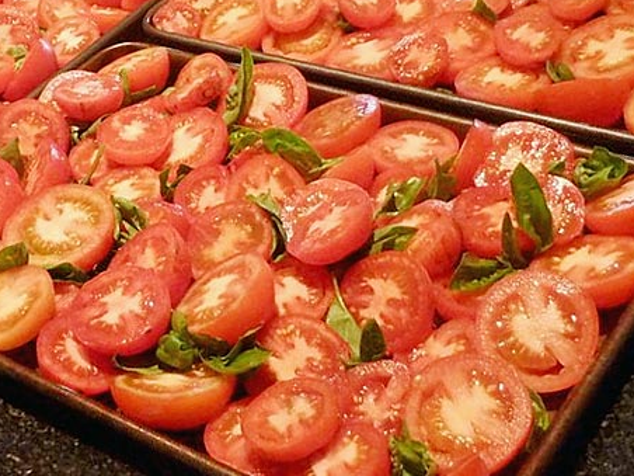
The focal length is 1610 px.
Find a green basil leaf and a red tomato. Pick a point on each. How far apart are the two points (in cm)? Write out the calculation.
Green basil leaf: at (532, 207), depth ≈ 87.7 cm
Red tomato: at (173, 398), depth ≈ 83.0 cm
Offset across the image ≈ 21.7 cm
Depth offset = 87.7 - 83.0 = 4.7 cm
Total distance = sqrt(offset across the image^2 + depth offset^2) = sqrt(21.7^2 + 4.7^2) = 22.2 cm
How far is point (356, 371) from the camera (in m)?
0.844
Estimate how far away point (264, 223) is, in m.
0.936
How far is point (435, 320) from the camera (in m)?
0.885
